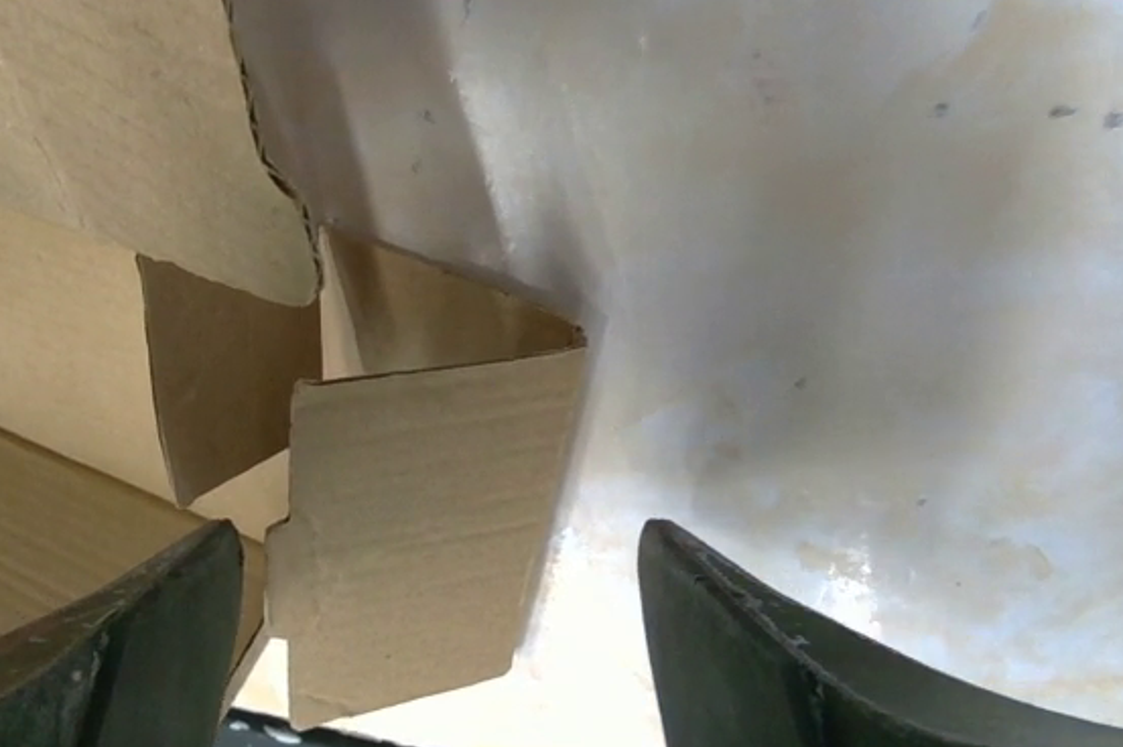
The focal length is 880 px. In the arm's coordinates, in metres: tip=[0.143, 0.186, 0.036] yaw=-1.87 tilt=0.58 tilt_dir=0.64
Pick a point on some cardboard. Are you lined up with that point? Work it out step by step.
Cardboard: at (429, 439)
Where the gripper would land: (440, 534)
Offset right in the image ≈ 0.001 m
Offset up in the image ≈ 0.023 m
Image right, in the arm's axes = (cos(yaw), sin(yaw)) = (cos(-1.87), sin(-1.87)) = (-0.295, -0.956)
Image up, in the arm's axes = (-sin(yaw), cos(yaw)) = (0.956, -0.295)
Move = offset right × image right + offset up × image up = 0.001 × (-0.295, -0.956) + 0.023 × (0.956, -0.295) = (0.022, -0.008) m
New position = tip + move = (0.143, 0.186) + (0.022, -0.008) = (0.165, 0.178) m
Distance to move = √(0.022² + (-0.008)²) = 0.023 m
Lined up (within 0.02 m)? 0.023 ≥ 0.02, so no
